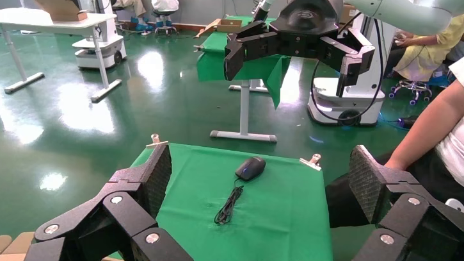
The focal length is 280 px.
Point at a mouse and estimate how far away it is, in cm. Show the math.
Position in the image: (250, 168)
Edges: (241, 179), (262, 158)
Size in pixels = sqrt((262 - 241)^2 + (179 - 158)^2) = 30 px
Real size: about 9.5 cm
Depth = focal length * real size / size in pixels = 280 * 9.5 / 30 = 88.7 cm
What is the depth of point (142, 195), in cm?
11.8
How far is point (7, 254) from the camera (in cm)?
58.6
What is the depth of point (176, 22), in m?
5.137
